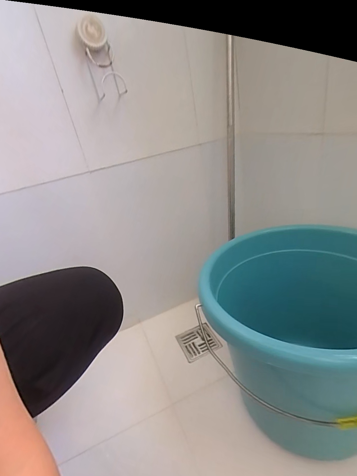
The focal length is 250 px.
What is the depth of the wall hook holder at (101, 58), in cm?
52.1
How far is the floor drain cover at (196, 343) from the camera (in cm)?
70.6
